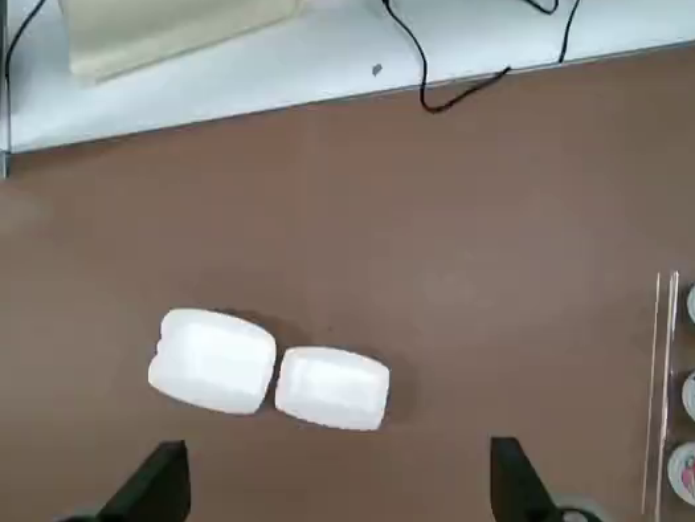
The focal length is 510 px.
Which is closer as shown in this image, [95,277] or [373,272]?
[373,272]

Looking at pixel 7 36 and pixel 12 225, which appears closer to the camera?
pixel 12 225

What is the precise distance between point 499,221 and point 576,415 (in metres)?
0.250

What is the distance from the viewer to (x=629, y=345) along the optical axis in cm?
59.5

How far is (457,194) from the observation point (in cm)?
64.8

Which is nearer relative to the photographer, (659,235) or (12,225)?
(659,235)

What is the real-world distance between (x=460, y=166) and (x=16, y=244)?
2.005ft

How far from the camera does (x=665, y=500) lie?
0.566 m

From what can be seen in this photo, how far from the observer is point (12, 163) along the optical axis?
741mm

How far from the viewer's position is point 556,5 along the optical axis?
26.03 inches

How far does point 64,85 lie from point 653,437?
90.6cm

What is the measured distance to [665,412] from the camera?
0.575m

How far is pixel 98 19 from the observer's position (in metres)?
0.723

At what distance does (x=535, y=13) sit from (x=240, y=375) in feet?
1.965

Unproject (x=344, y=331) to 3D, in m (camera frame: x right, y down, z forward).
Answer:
(-0.003, 0.089, 0.647)

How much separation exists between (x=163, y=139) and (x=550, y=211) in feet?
1.715

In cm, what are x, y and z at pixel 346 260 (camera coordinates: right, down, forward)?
(-0.1, -0.1, 65.8)

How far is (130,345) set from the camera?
68.3cm

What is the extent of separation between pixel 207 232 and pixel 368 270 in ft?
0.725

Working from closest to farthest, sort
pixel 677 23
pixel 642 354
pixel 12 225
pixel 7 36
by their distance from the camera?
1. pixel 642 354
2. pixel 677 23
3. pixel 12 225
4. pixel 7 36

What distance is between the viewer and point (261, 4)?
2.323 feet

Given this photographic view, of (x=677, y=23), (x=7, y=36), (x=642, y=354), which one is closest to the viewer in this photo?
(x=642, y=354)

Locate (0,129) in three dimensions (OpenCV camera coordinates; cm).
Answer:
(-49.7, -18.9, 75.5)
